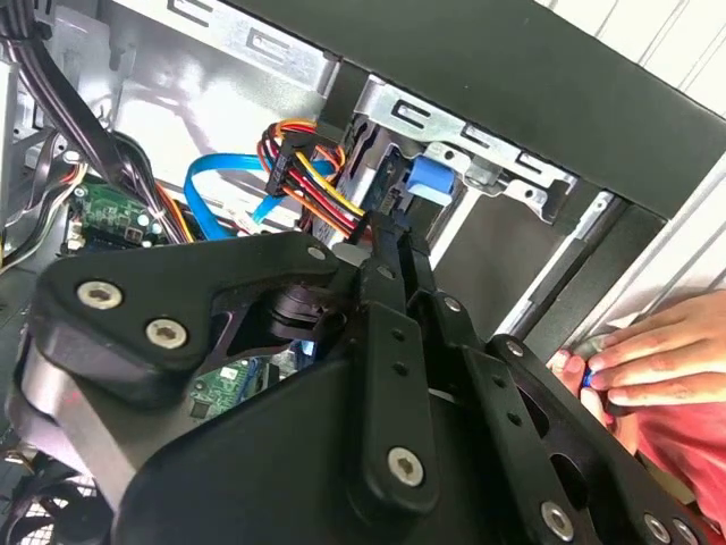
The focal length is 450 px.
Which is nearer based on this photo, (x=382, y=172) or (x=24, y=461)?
(x=382, y=172)

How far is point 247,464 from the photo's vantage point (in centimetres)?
6.0

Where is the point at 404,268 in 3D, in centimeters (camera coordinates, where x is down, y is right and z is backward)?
(-0.1, 1.4, -14.2)

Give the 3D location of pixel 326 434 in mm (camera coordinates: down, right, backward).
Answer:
(26, -5, -71)

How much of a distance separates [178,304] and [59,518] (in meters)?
0.361

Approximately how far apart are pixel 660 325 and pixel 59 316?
448 millimetres

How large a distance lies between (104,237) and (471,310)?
254 millimetres

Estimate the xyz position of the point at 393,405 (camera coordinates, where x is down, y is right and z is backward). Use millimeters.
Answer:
(22, 5, -72)

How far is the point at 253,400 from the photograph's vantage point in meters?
0.071

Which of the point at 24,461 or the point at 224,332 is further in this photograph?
the point at 24,461

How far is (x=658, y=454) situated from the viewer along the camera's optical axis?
0.602 meters

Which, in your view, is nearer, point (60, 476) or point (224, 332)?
point (224, 332)

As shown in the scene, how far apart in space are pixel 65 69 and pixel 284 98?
0.123 metres

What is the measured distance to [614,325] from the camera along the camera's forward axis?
423 mm

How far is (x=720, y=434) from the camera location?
53.5cm

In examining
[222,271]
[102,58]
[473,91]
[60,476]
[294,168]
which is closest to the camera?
[222,271]

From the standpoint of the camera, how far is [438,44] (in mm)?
129

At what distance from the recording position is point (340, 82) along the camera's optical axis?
5.31 inches

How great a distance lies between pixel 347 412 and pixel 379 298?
1.41 inches

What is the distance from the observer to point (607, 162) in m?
0.150

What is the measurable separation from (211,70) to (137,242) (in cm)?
12.7

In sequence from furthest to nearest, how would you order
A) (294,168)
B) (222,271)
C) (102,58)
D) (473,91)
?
(102,58) → (294,168) → (473,91) → (222,271)

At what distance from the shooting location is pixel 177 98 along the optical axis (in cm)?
29.0
